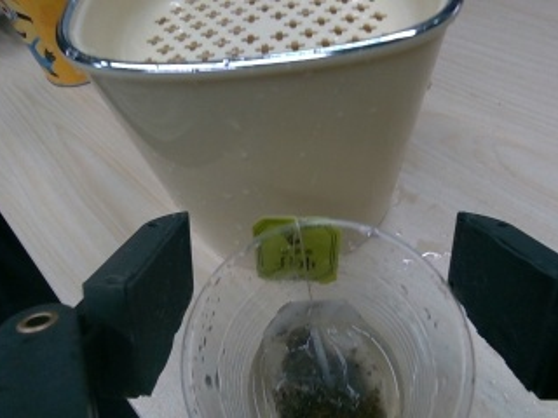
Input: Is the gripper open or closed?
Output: Open
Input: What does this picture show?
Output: A clear cup with a tea bag in it sits between dark gripper fingers, next to a cream-coloured container with a perforated top on a light wood-look surface.
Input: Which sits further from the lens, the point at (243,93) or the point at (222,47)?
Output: The more distant is the point at (222,47).
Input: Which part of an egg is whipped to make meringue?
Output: The egg white
